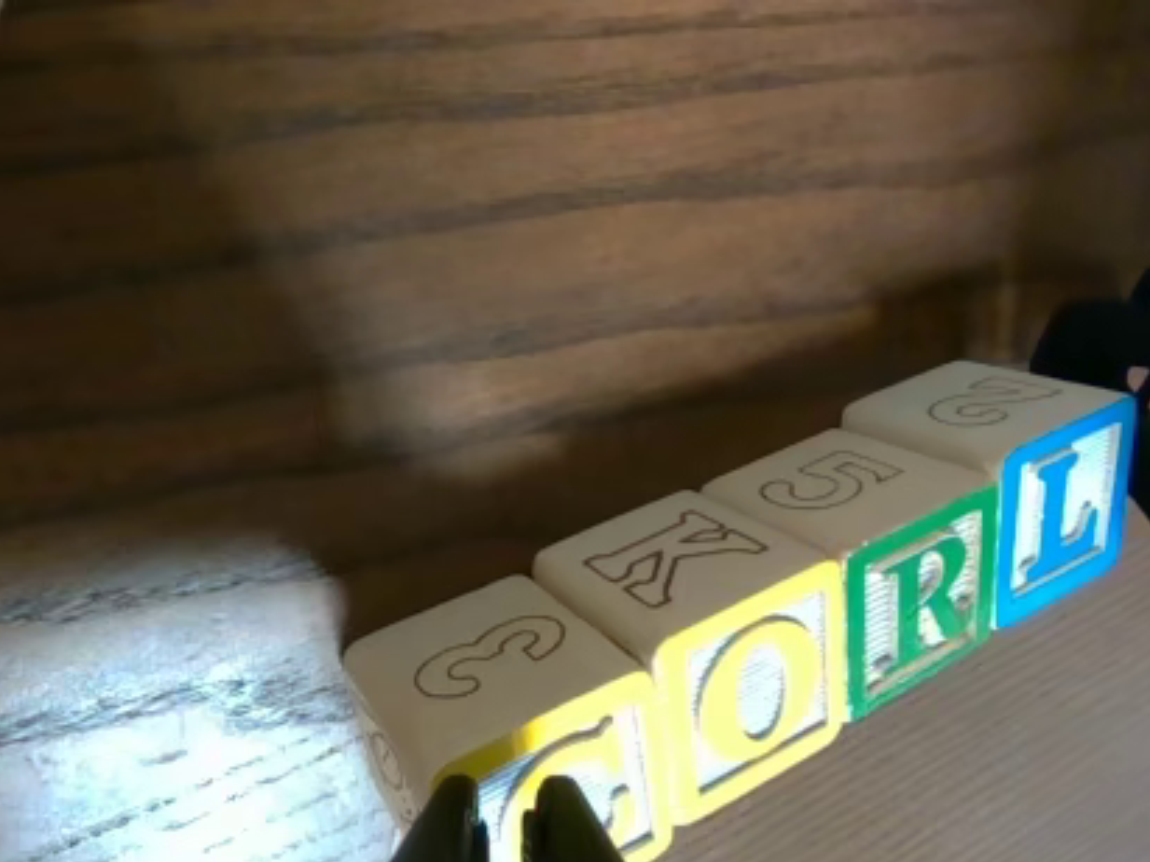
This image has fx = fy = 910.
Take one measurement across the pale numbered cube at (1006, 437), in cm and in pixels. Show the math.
Physical size ≈ 4.1 cm
Edge pixels: (951, 364), (1106, 570)
Size in the image = sqrt((1106 - 951)^2 + (570 - 364)^2) = 258 px
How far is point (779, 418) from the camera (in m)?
0.145
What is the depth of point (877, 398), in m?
0.148
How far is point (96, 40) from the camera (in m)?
0.089
